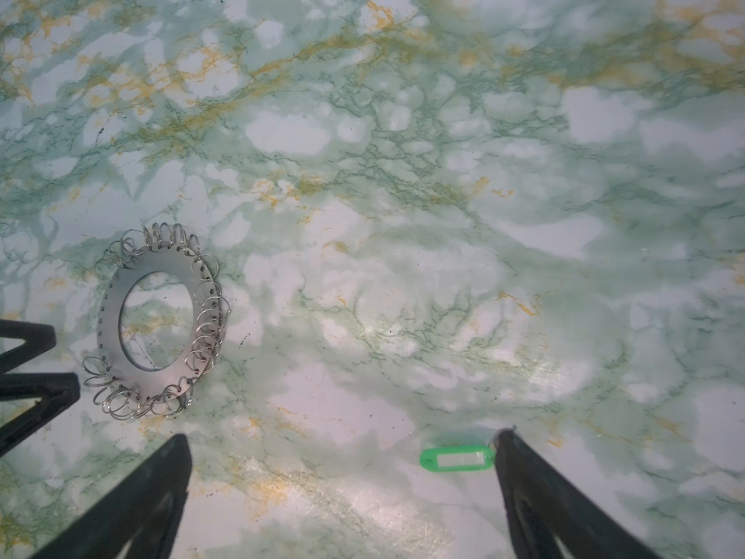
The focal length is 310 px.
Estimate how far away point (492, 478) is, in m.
0.206
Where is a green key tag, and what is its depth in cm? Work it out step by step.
Position in the image: (456, 458)
Edges: (419, 460), (494, 457)
Size in pixels = √((494 − 419)² + (460 − 457)²) = 75 px
Real size ≈ 4.8 cm
Depth = focal length × real size / size in pixels = 310 × 4.8 / 75 = 19.8 cm
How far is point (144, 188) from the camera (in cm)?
31.3
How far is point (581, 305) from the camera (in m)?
0.210
